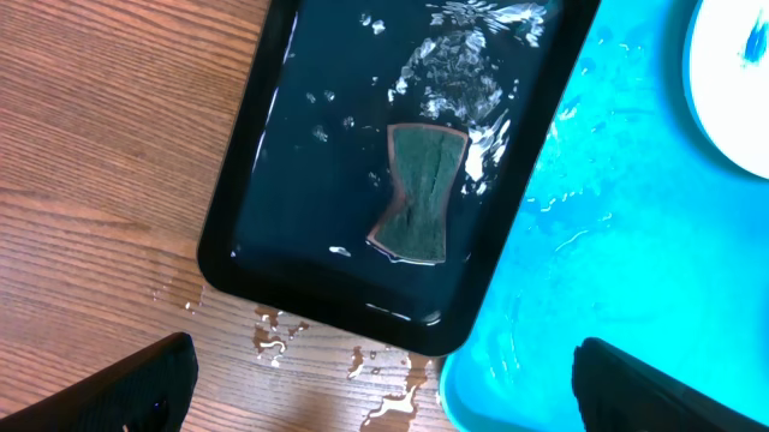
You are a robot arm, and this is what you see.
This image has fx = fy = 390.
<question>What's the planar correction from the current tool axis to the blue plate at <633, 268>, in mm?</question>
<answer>right: 189 mm, then down: 93 mm</answer>
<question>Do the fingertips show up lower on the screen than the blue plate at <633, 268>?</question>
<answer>yes</answer>
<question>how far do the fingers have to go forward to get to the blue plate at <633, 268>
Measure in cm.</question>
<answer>approx. 17.8 cm</answer>
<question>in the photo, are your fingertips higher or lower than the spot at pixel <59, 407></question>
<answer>higher</answer>
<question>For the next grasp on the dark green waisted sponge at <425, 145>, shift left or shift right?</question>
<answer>right</answer>
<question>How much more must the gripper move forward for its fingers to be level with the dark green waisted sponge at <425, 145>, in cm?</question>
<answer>approx. 17.8 cm</answer>
